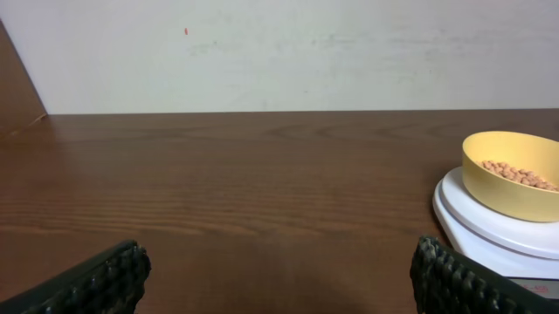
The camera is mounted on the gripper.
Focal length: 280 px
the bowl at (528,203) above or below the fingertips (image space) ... Above.
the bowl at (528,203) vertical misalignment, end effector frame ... Down: 0.08m.
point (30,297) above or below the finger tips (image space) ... Below.
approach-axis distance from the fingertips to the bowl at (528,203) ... 0.14m.
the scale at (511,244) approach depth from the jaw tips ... 0.12m.
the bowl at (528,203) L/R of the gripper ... Right.
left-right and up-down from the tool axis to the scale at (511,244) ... Right: 0.21m and down: 0.11m.
